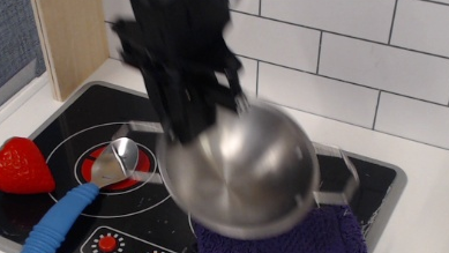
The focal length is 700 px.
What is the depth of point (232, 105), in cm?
38.3
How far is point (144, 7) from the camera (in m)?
0.375
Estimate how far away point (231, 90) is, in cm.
38.0
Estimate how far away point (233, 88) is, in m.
0.379
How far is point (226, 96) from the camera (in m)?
0.384
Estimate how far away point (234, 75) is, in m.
0.375
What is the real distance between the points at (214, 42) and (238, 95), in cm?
3.5
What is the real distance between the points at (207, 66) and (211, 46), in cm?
1.9
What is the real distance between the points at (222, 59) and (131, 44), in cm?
8.1
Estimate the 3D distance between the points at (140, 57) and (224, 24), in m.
0.059
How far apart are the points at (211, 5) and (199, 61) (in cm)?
3.5
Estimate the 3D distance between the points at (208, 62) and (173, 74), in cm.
3.7
